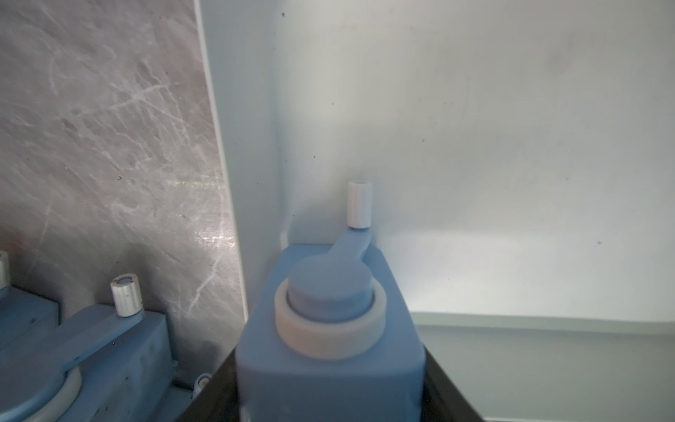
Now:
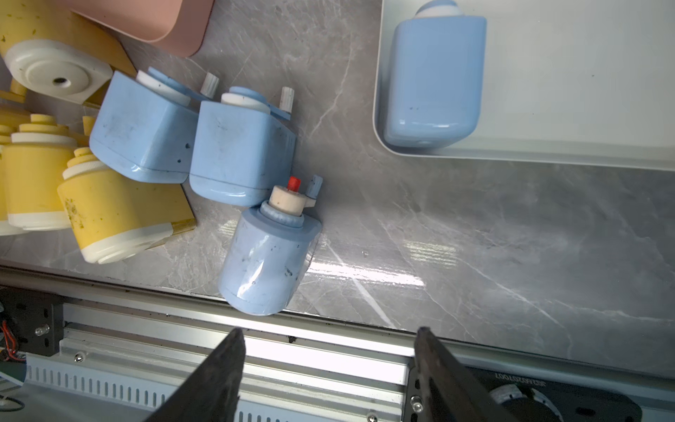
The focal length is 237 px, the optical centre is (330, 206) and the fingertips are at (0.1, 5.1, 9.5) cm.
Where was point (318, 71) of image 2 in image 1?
[175, 229]
